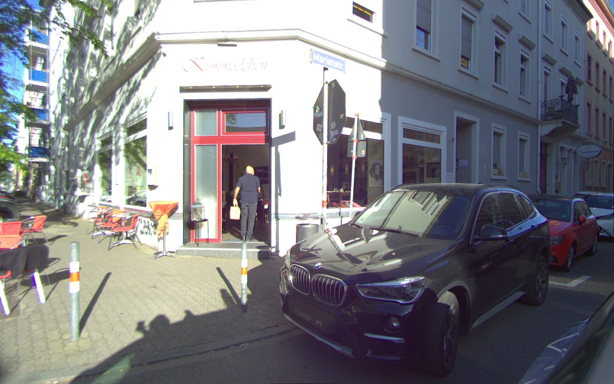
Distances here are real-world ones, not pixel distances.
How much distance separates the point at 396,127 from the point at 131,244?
7.38 metres

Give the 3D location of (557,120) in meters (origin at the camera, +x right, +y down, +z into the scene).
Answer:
(11.93, -3.05, 14.88)

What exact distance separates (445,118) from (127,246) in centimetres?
982

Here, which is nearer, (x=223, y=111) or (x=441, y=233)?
(x=441, y=233)

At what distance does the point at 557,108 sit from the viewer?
54.8 ft

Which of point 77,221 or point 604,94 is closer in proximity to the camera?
point 77,221

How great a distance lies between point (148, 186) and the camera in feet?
24.9

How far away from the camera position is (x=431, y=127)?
9.84m

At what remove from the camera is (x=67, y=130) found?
1727 cm

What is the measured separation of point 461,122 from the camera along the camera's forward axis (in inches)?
476

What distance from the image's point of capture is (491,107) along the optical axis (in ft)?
40.2

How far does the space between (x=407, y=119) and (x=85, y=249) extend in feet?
28.5

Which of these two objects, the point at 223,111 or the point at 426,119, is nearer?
the point at 223,111

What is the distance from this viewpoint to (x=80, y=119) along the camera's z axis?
14.6 meters

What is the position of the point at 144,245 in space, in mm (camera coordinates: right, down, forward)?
(-3693, 1286, 7384)

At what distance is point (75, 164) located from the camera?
51.4ft

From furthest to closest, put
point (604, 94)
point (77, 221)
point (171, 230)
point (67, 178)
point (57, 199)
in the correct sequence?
point (604, 94)
point (57, 199)
point (67, 178)
point (77, 221)
point (171, 230)

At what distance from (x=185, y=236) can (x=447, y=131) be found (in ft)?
27.7

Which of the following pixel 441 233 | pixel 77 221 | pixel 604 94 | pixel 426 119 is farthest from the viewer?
pixel 604 94

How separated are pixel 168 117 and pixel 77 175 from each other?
331 inches

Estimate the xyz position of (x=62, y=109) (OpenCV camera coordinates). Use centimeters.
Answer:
(-1444, -458, 1910)

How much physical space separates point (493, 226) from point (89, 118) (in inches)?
582

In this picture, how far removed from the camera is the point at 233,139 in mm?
7126
